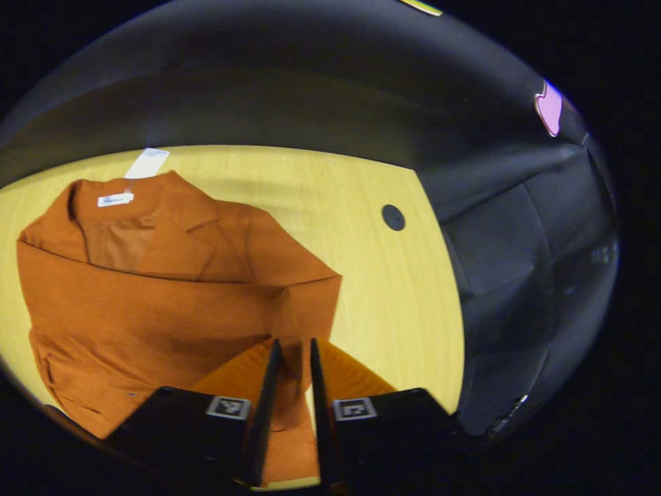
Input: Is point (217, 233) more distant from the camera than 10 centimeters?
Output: Yep.
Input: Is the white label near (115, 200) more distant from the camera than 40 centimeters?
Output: Nope.
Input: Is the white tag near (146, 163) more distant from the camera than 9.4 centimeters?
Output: Yep.
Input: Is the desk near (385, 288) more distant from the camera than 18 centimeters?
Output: Yep.
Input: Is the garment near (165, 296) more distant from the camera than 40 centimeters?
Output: Nope.
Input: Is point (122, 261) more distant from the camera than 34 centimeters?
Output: Nope.
